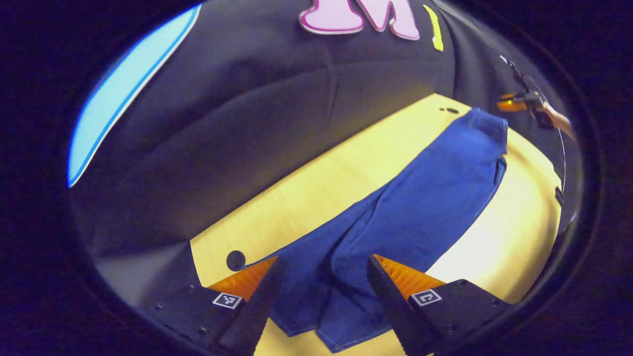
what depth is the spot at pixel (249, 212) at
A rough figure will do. About 36 cm
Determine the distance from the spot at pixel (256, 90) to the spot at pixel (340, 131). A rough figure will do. About 22 cm
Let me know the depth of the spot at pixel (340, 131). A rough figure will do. About 38 cm
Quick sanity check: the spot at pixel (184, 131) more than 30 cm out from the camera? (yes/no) No
